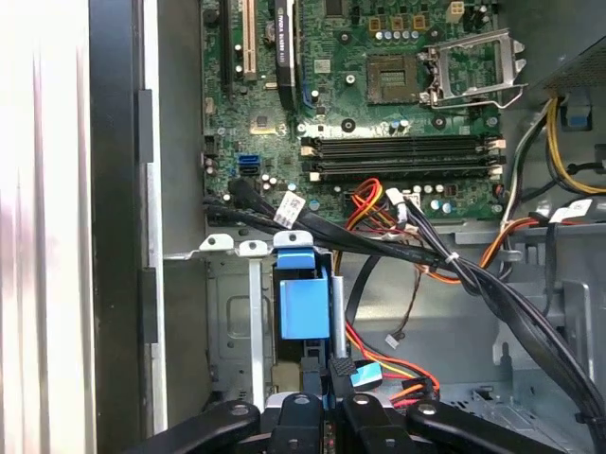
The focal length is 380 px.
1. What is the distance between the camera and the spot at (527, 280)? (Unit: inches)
10.3 in.
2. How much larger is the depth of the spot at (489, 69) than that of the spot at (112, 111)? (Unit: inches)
6.1 in.
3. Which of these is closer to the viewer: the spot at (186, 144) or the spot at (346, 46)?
The spot at (186, 144).
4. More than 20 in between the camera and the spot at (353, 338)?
No.
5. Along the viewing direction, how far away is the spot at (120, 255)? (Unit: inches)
6.0 in.
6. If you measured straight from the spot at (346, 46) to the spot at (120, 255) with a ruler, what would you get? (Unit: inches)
10.0 in.
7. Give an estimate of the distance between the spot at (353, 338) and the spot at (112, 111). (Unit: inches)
7.3 in.
